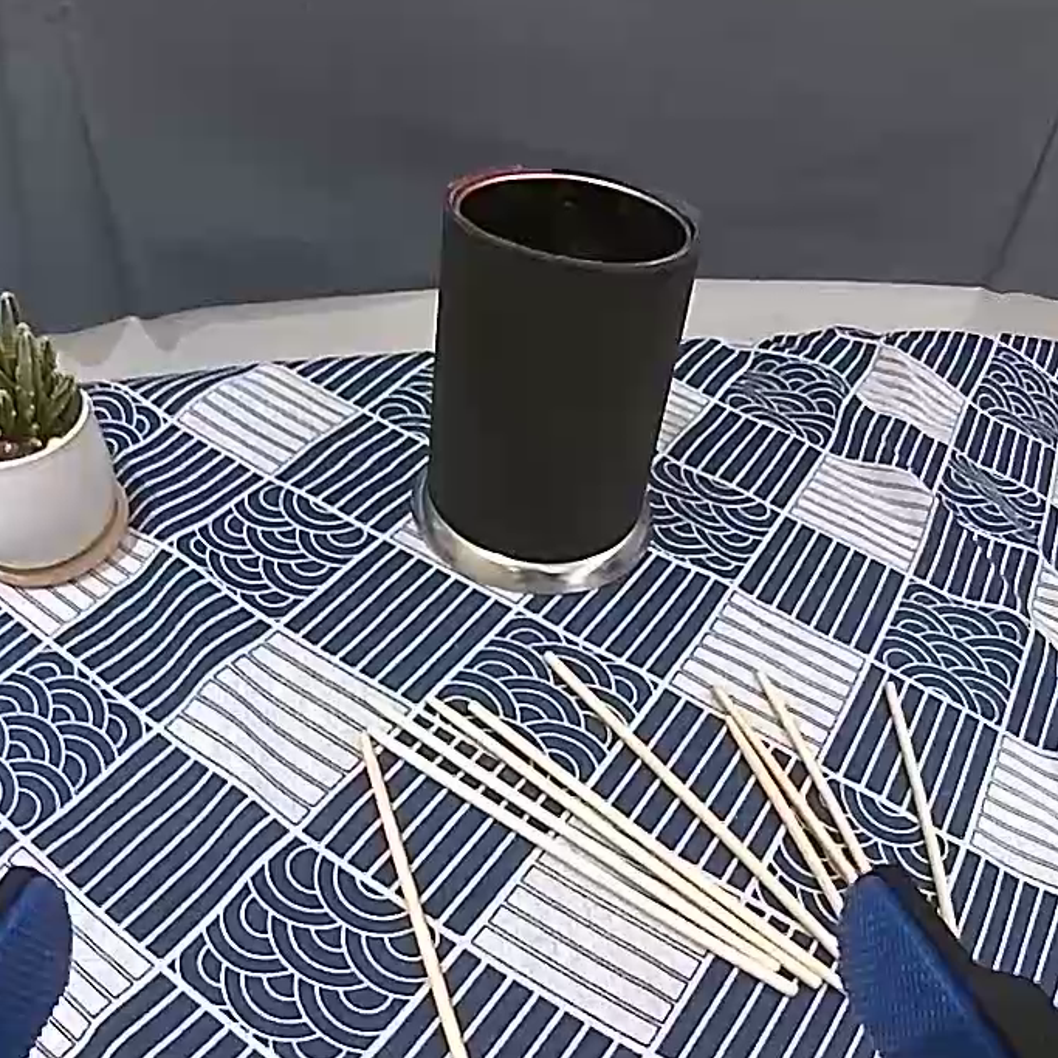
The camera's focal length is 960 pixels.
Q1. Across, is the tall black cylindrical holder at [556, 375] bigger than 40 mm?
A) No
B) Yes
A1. B)

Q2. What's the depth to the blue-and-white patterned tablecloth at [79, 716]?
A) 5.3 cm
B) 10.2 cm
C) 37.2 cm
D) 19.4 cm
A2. C)

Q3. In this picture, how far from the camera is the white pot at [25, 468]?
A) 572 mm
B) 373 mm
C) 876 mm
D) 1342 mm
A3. B)

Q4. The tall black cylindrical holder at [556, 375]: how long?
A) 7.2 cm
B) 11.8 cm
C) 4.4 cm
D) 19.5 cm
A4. D)

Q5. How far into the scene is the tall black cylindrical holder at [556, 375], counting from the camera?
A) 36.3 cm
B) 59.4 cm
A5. A)

